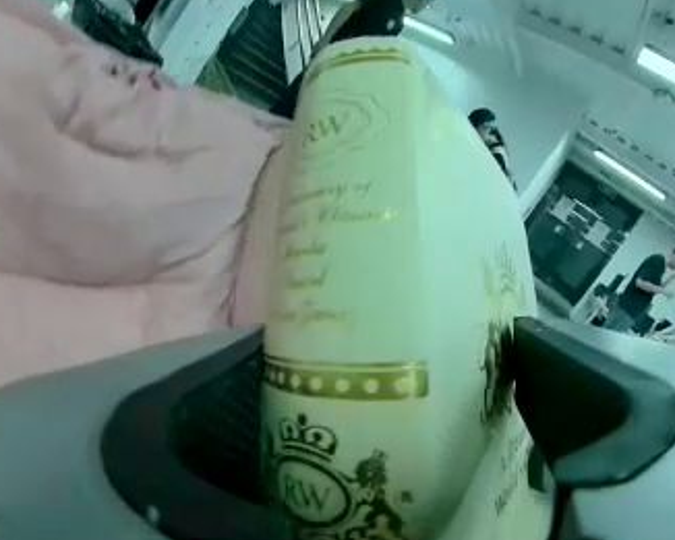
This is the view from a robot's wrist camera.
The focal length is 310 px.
> Guess how far pixel (197, 54) is from the lens.
A) 4.58 m
B) 2.78 m
C) 1.68 m
D) 1.02 m
D)
> How far off is pixel (195, 118) from whoever took this picture?
A) 0.14 m
B) 0.29 m
B)
> Report the point-to-point distance between pixel (197, 54) and pixel (288, 67).
A) 3.32 m
B) 6.52 m
A)
> ok so pixel (665, 176) and pixel (580, 17), which one is further away from the camera in this shot
A) pixel (580, 17)
B) pixel (665, 176)
B)
> Pixel (288, 67) — depth?
A) 0.97 m
B) 1.52 m
C) 2.38 m
D) 3.72 m
D)
> Compared to pixel (572, 129), how much farther from the lens is pixel (274, 58)?
A) 0.59 m
B) 0.30 m
A)
